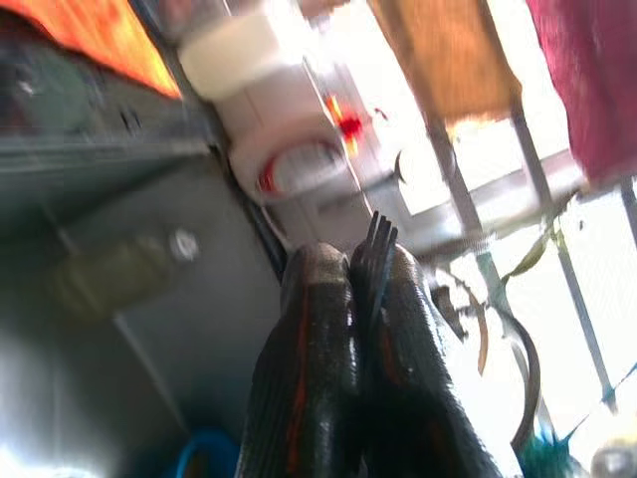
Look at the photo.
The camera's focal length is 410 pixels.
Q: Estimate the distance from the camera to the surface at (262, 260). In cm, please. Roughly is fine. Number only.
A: 48
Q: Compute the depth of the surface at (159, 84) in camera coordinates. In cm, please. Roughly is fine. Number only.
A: 35
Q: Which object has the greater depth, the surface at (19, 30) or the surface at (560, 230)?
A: surface at (560, 230)
